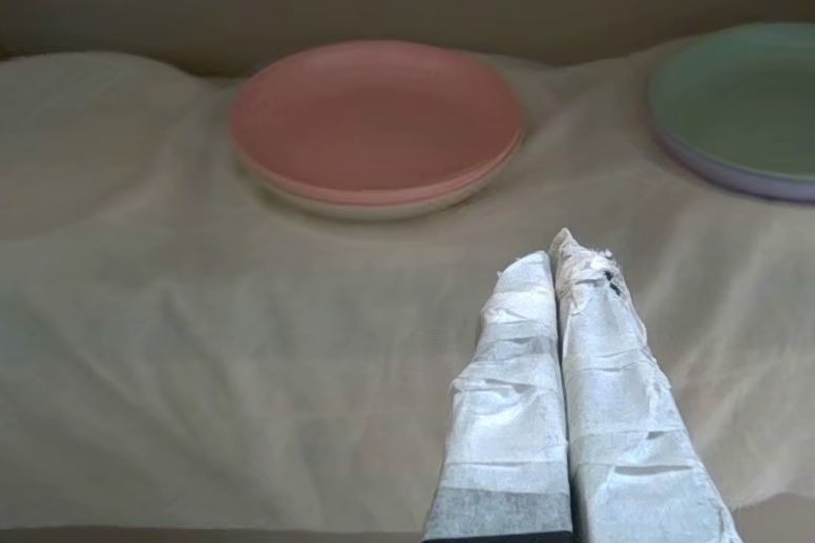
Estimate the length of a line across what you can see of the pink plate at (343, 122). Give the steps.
Physical size ≈ 19.0 cm
Endpoints: (231, 122), (520, 122)
Apparent size = 520 - 231 = 289 px
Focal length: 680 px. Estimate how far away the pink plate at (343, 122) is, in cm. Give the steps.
Distance from the camera = focal length * physical size / apparent size = 680 * 19.0 / 289 = 44.7 cm
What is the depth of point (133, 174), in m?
0.447
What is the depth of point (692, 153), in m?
0.423
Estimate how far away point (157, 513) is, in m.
0.511
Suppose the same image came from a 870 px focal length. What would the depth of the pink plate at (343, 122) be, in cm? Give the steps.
Distance from the camera = focal length * physical size / apparent size = 870 * 19.0 / 289 = 57.2 cm
